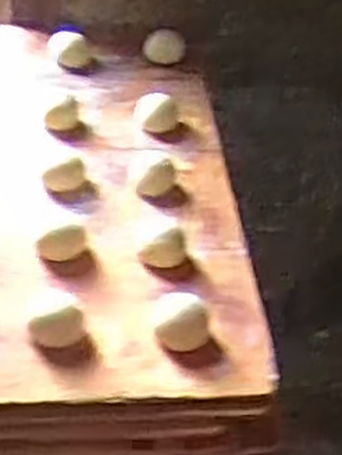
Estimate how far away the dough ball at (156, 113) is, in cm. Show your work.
Opposite edges: (133, 114), (179, 114)
Physical size ≈ 3.6 cm
Size in the image = 179 - 133 = 46 px
Focal length ≈ 830 px
Distance = focal length * physical size / size in the image = 830 * 3.6 / 46 = 65.0 cm
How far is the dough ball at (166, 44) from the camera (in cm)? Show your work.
Opposite edges: (142, 47), (186, 47)
Physical size ≈ 3.8 cm
Size in the image = 186 - 142 = 44 px
Distance = focal length * physical size / size in the image = 830 * 3.8 / 44 = 71.7 cm
